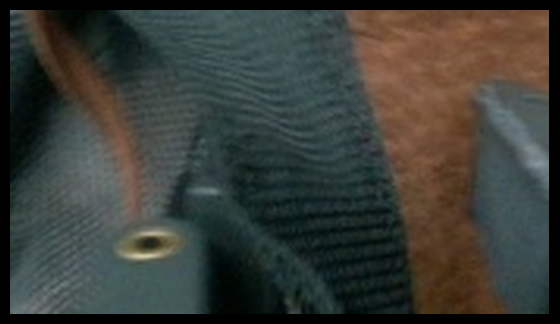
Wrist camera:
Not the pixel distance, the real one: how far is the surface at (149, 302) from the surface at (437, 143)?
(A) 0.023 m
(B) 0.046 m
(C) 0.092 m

(B)

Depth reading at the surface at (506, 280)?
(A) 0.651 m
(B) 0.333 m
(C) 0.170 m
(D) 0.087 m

(D)

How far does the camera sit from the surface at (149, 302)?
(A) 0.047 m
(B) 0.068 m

(B)

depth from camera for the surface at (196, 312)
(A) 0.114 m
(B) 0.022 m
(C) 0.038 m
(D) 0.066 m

(D)

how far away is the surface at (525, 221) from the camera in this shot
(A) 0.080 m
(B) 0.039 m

(A)

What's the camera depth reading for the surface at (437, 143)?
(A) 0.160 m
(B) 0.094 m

(B)

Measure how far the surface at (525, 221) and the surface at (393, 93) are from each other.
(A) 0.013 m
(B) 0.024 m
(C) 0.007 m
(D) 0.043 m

(B)

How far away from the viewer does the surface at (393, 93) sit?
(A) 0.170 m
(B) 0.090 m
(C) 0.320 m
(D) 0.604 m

(B)

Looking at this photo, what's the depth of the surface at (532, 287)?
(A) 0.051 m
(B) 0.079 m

(B)

